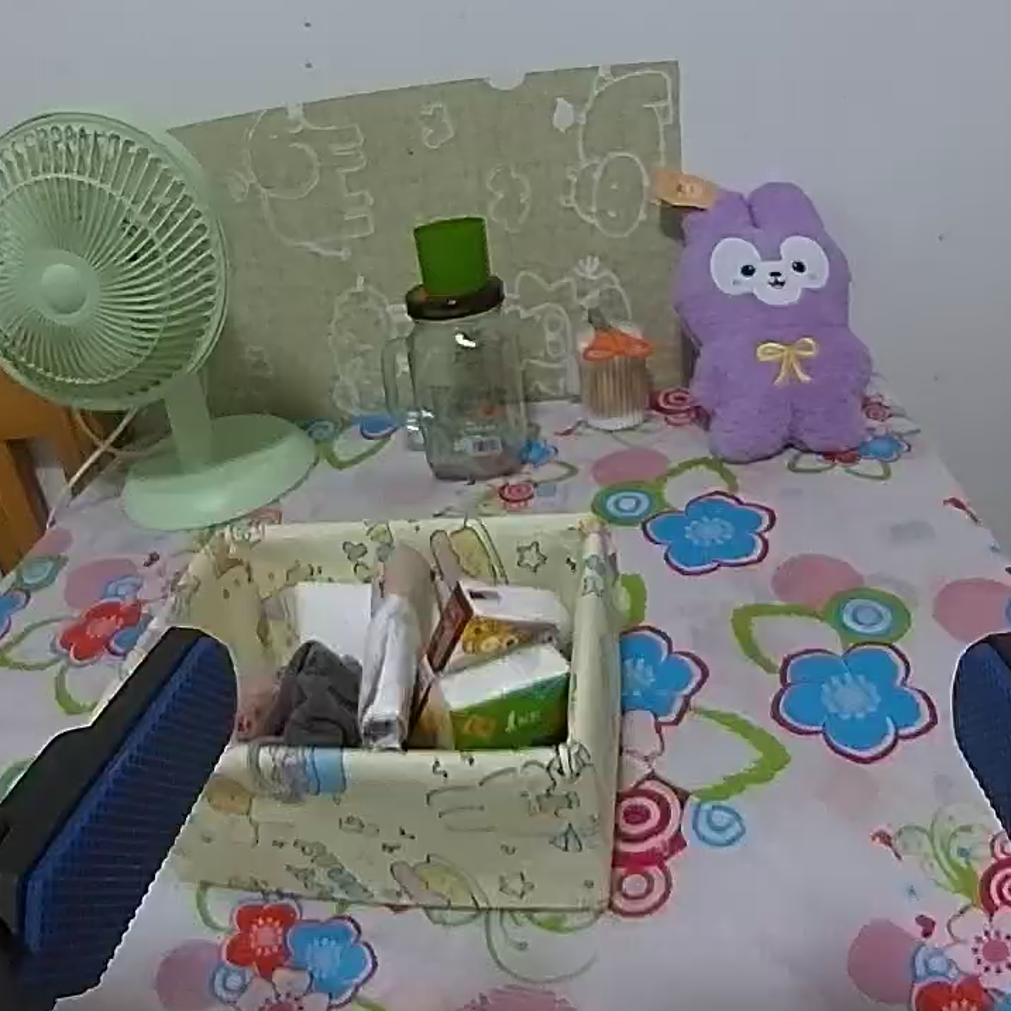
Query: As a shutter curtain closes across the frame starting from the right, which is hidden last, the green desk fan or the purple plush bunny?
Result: the green desk fan
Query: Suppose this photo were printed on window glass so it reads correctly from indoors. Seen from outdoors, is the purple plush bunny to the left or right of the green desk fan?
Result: left
